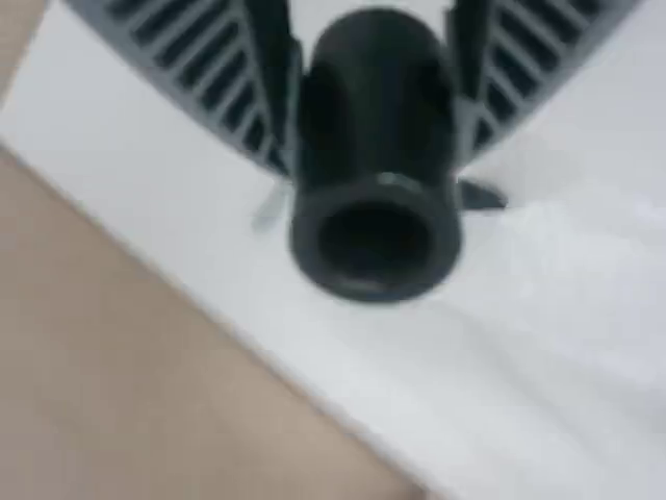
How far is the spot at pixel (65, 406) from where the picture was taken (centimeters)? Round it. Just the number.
29

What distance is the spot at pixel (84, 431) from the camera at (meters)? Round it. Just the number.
0.29

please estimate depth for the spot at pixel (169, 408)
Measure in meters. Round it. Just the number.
0.30

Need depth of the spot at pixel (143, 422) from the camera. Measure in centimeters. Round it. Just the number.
30

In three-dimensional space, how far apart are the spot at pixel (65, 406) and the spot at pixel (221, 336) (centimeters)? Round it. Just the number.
10

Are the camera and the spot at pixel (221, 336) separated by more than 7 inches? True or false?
true

